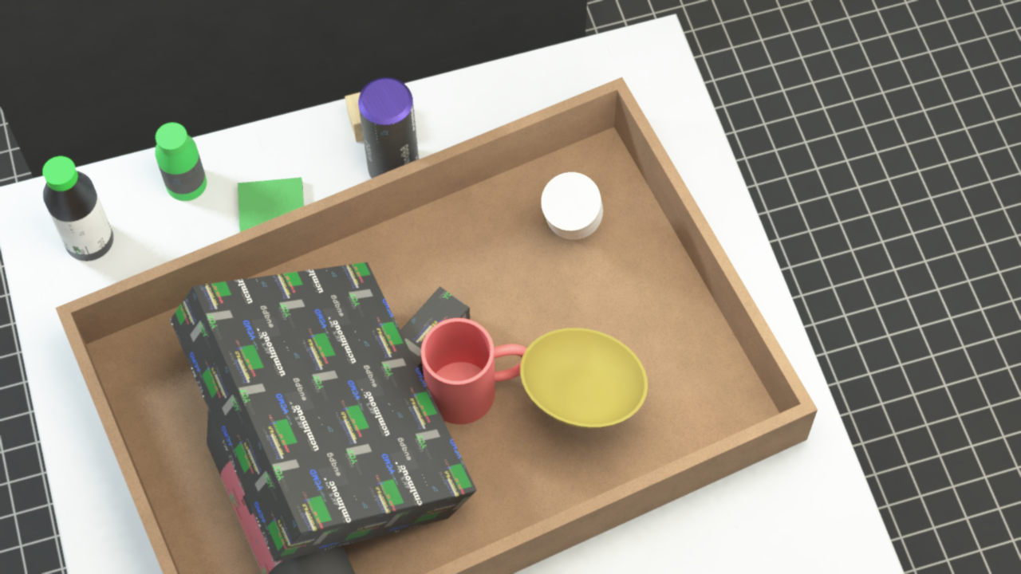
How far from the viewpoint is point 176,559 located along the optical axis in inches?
69.75

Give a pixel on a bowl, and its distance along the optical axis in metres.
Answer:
[583, 378], 1.799 metres

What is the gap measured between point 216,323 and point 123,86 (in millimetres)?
772

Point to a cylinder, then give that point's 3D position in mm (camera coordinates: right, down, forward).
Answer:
(572, 206), at (60, -78, 1841)

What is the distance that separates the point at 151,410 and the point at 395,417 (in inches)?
10.09

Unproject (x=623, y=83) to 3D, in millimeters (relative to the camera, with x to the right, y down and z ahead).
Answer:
(113, -204, 1915)

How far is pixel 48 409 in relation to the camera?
6.045 ft

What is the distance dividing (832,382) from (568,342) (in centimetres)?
81.2

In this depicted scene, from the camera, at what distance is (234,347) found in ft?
5.581

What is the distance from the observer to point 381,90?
1.843 metres

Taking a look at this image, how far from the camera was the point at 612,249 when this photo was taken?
1.912 metres

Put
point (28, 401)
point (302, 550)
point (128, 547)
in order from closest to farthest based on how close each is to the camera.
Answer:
point (302, 550)
point (128, 547)
point (28, 401)

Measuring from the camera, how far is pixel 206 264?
184.2 centimetres

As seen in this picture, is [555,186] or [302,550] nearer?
[302,550]

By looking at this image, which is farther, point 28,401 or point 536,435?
point 28,401

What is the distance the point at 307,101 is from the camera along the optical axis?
2543 mm

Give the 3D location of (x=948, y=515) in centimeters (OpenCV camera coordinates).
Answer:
(56.0, 29.2, 244.5)

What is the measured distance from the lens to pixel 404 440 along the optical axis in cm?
173.9

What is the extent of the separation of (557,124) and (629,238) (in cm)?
13.5
